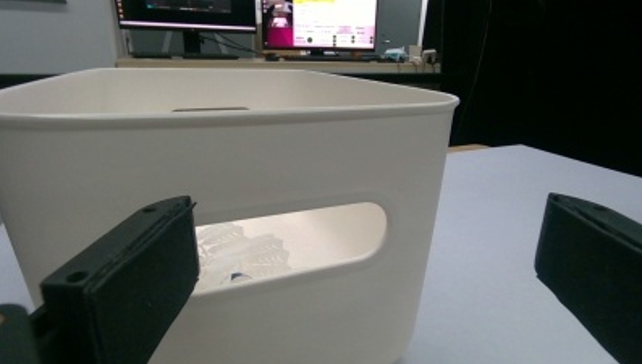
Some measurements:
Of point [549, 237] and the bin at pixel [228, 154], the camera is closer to point [549, 237].
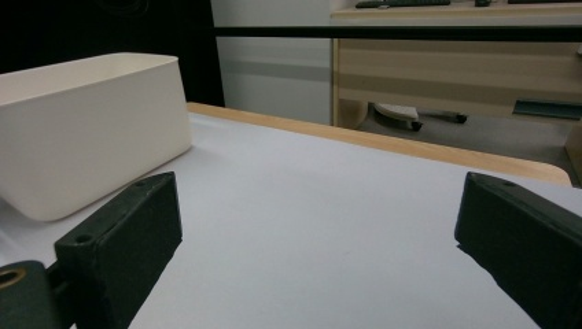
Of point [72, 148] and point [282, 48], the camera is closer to point [72, 148].
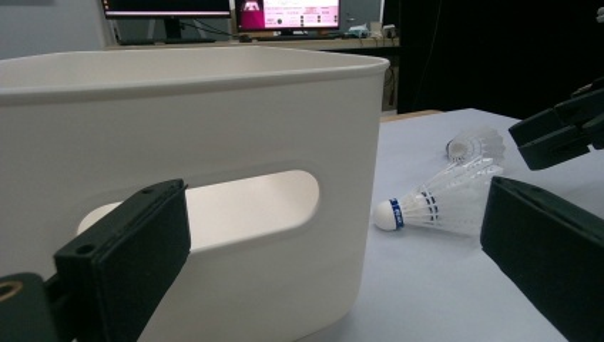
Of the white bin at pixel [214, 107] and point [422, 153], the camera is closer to the white bin at pixel [214, 107].
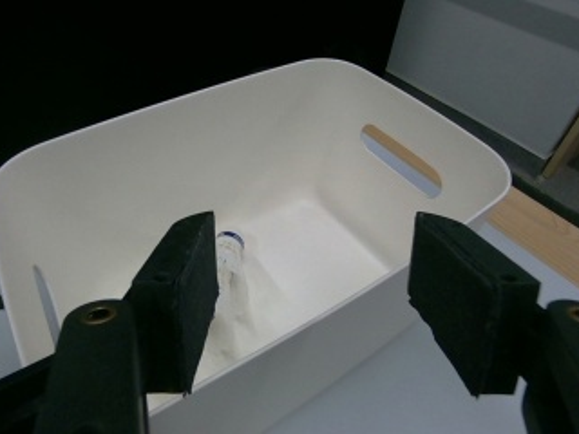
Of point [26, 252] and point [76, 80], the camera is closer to point [26, 252].
